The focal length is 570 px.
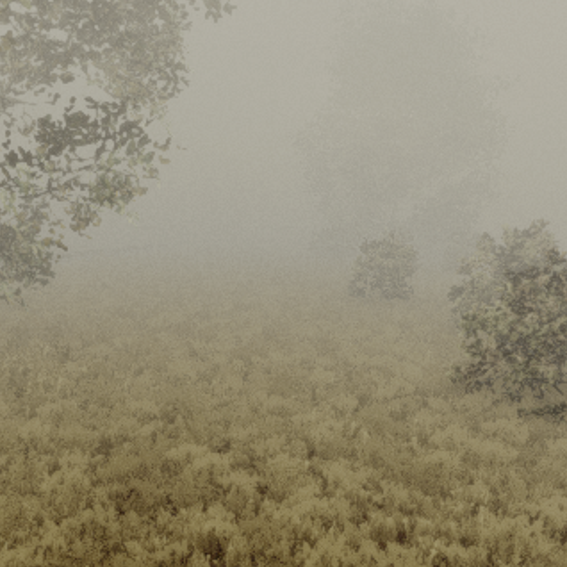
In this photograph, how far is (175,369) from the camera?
12239 millimetres

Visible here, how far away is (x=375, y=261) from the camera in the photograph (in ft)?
83.7

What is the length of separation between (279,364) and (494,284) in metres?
7.66

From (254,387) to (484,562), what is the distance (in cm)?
653

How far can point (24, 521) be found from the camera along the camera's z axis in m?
6.22

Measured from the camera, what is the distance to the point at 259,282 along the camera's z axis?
2996 centimetres

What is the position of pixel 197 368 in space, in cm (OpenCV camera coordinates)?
(-207, 203, 1315)

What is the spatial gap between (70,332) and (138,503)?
1119cm

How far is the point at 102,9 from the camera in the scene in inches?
483

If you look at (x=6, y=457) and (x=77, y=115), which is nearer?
(x=6, y=457)

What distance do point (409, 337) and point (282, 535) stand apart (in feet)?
40.5

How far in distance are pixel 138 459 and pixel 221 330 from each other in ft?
31.0

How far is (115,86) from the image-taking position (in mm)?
13120

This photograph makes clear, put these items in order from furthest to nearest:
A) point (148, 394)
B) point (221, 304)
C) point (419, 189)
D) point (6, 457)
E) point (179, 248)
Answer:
1. point (179, 248)
2. point (419, 189)
3. point (221, 304)
4. point (148, 394)
5. point (6, 457)

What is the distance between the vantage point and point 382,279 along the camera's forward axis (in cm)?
2500

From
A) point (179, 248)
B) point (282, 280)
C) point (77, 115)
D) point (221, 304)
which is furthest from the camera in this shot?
point (179, 248)

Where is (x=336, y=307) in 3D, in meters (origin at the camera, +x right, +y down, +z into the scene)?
(1.99, 1.12, 23.80)

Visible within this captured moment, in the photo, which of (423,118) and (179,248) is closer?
(423,118)

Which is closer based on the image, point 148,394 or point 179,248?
point 148,394

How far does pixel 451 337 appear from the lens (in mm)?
17090

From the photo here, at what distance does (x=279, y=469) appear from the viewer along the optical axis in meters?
7.47

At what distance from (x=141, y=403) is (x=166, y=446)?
200 centimetres
